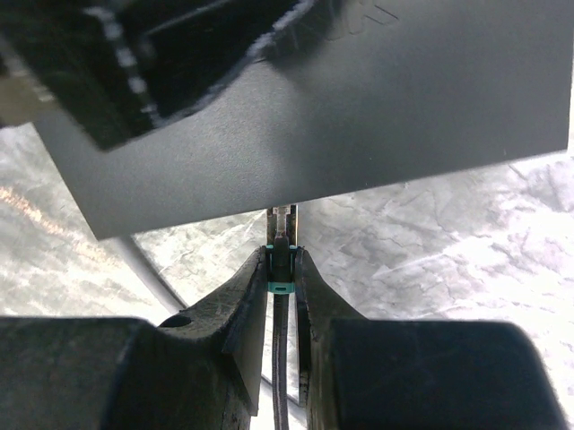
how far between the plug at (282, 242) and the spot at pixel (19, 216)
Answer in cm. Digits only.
13.0
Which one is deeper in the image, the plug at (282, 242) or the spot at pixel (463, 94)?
plug at (282, 242)
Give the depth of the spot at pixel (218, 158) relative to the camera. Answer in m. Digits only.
0.114
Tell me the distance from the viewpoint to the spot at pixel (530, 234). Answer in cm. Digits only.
13.7
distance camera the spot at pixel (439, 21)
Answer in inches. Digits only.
3.6
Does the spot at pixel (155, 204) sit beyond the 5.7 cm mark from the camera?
yes
